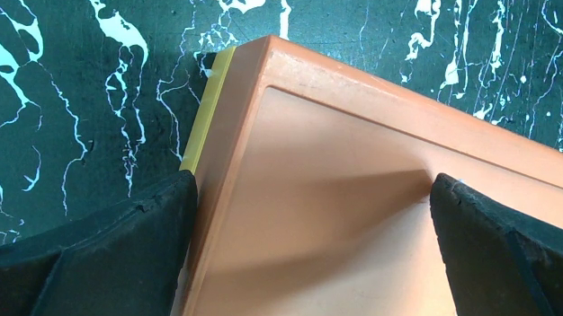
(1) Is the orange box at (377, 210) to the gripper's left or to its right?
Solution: right
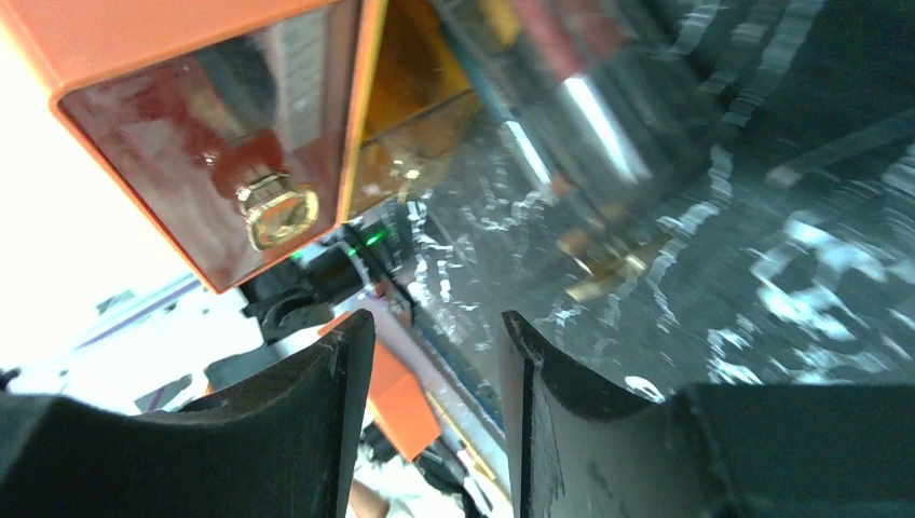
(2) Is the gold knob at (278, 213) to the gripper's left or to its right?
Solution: left
